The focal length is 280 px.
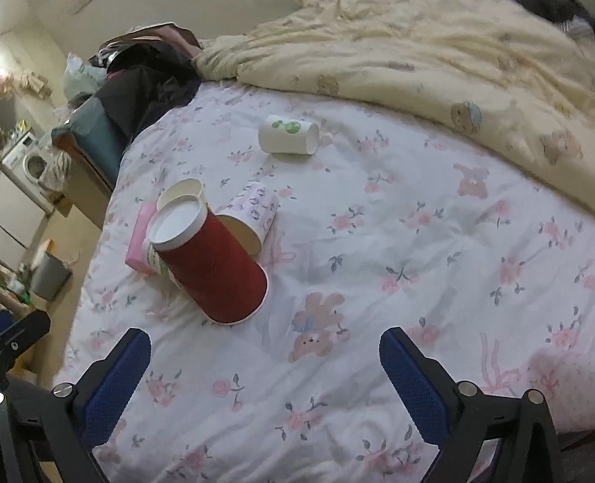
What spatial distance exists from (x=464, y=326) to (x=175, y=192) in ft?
1.24

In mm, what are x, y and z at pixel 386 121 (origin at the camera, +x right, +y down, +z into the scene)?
(150, -197, 418)

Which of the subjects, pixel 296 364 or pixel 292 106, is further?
pixel 292 106

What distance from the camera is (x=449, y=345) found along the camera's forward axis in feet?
0.68

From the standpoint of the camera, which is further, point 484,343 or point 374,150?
point 374,150

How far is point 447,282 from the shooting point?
24.6cm

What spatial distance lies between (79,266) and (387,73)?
1.72 metres

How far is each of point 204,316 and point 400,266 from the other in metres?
0.22

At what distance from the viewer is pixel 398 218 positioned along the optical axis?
12.37 inches

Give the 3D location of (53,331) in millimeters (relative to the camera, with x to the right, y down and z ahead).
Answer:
(-1303, 486, 1025)

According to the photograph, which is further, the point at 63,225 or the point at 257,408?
the point at 63,225

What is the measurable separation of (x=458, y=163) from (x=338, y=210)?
0.601 ft

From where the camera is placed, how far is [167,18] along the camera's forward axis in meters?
1.07

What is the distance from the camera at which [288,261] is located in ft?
1.05

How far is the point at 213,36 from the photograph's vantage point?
1.20 m

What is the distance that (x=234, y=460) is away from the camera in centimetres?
18.2

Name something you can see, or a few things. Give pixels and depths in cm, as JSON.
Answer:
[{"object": "pink-patterned cup", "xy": [256, 217], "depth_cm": 31.4}]

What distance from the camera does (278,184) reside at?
0.41 m
